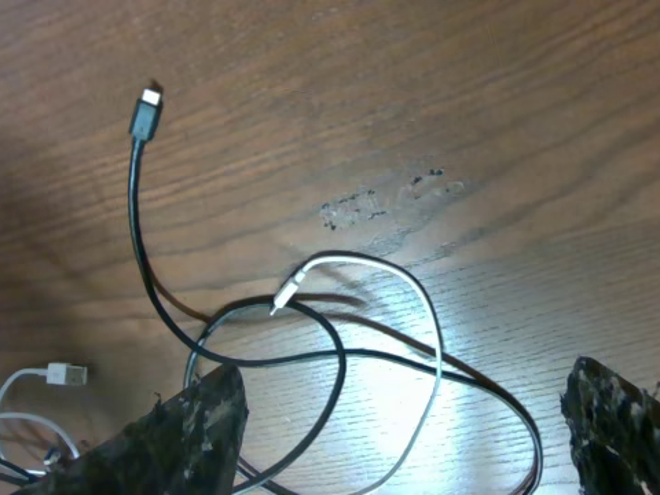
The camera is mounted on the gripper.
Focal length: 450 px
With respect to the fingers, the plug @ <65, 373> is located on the left.
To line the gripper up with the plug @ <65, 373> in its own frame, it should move 0.232 metres to the left and 0.138 metres down.
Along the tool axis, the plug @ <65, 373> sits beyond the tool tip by 0.170 metres.
